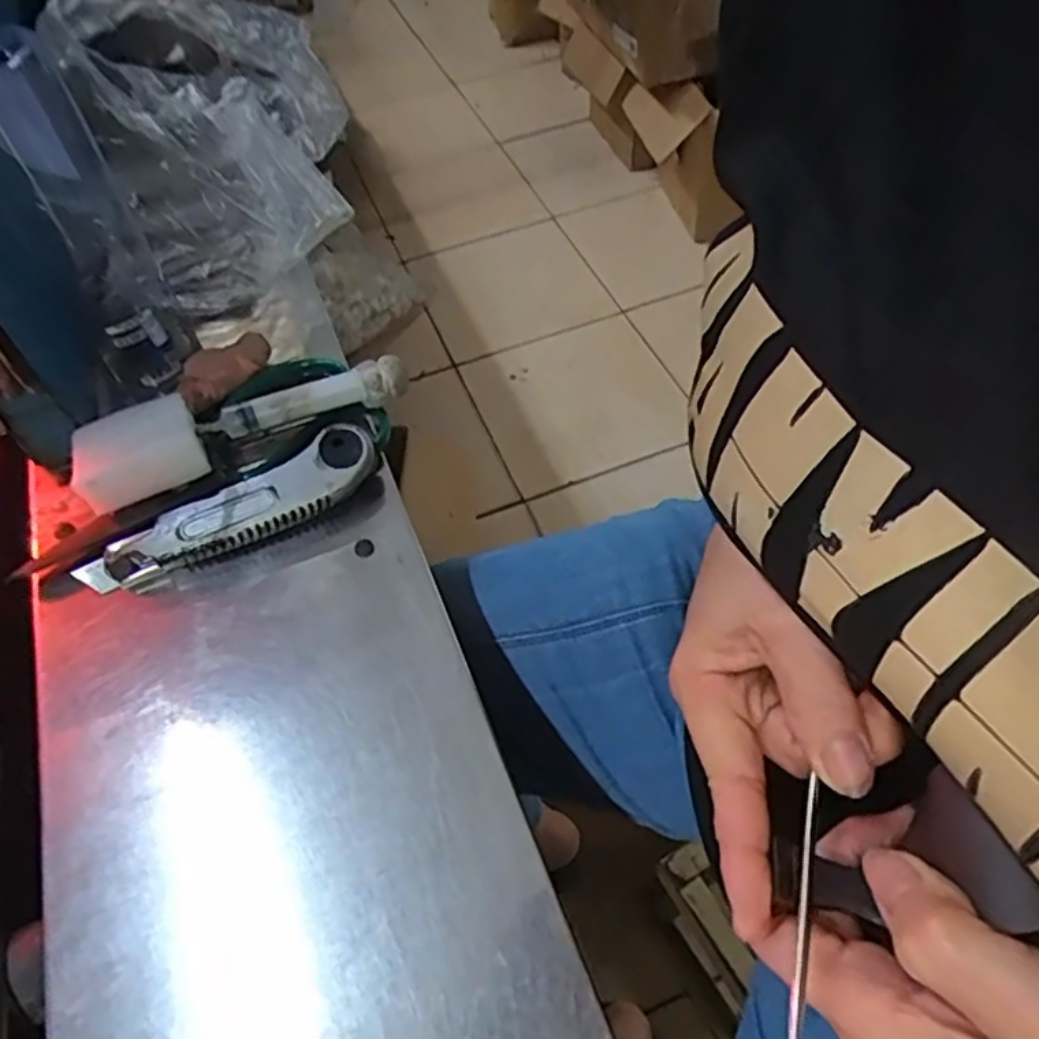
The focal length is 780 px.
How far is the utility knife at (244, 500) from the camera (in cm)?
41.3
